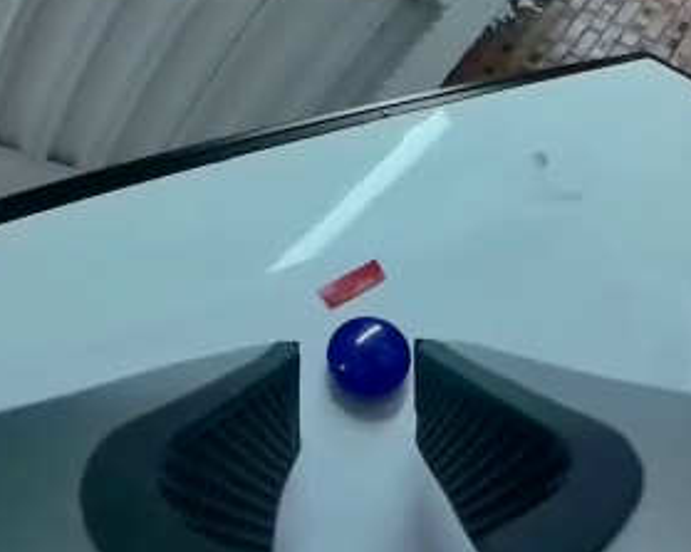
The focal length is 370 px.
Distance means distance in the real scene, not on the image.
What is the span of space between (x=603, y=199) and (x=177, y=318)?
0.256 meters

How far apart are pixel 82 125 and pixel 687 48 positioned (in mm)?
2093

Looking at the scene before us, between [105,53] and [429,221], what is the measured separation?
1.366 metres

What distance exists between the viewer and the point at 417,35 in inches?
54.33

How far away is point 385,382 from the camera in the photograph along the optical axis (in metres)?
0.142

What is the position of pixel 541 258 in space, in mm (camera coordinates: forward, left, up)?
(181, -100, 5)

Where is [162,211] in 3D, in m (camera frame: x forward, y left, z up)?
(0.168, 0.088, 0.027)

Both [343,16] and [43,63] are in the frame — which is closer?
[43,63]

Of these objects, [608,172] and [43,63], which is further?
[43,63]

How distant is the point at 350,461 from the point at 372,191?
0.389ft

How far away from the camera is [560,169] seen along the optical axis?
21.9 cm

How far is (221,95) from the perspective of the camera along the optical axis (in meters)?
1.321

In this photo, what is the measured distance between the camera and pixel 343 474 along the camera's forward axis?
5.23 inches

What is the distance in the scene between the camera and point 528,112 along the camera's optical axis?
245 mm

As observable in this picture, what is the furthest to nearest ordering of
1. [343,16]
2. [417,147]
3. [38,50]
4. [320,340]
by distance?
[343,16] → [38,50] → [417,147] → [320,340]

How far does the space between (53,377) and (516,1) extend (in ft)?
5.302

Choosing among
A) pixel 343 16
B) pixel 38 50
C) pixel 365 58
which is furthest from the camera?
pixel 365 58

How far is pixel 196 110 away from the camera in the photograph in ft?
4.333

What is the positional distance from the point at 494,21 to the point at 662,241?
1.391m

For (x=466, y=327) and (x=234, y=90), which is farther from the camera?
(x=234, y=90)

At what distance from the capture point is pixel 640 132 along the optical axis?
0.251m

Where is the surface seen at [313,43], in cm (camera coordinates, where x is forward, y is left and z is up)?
(132.0, 14.4, 94.3)

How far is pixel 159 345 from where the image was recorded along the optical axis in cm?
15.5
